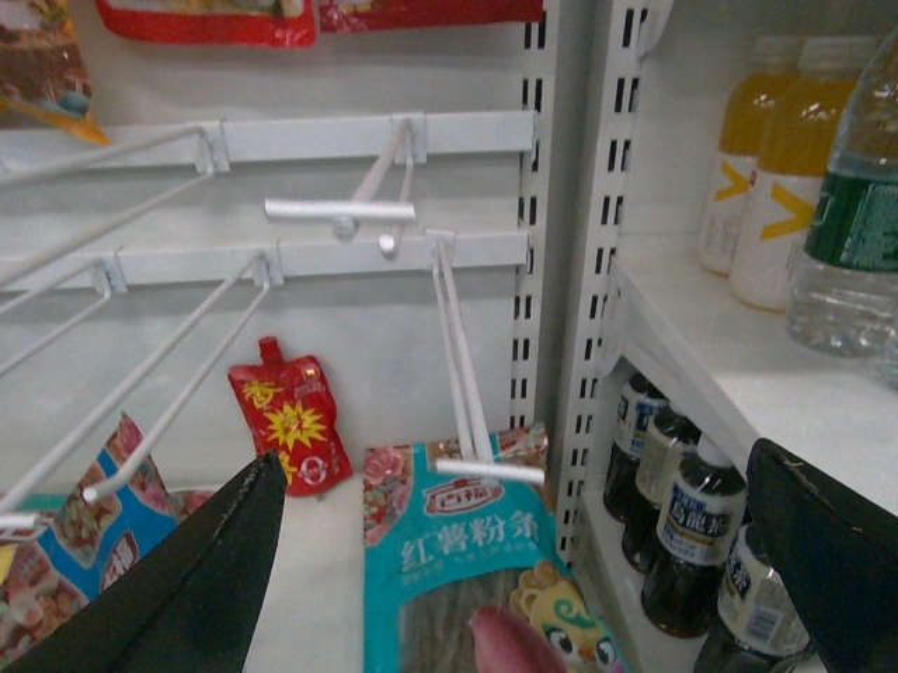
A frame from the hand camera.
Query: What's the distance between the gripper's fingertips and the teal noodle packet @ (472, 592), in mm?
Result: 388 mm
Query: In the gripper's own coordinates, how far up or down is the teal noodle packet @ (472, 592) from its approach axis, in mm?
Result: down: 324 mm
